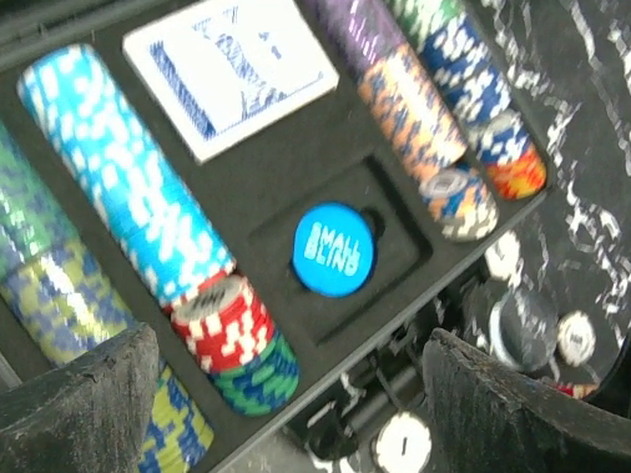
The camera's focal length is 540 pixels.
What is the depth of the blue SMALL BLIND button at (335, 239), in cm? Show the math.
Actual span ≈ 5.2 cm
Opposite edges: (324, 295), (342, 205)
Span in the image = √((342 − 324)² + (295 − 205)²) = 92 px
Distance = focal length × actual span ÷ span in the image = 540 × 5.2 ÷ 92 = 30.5 cm
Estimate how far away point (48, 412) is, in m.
0.086
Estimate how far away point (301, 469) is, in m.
0.314
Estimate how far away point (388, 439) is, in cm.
33.1
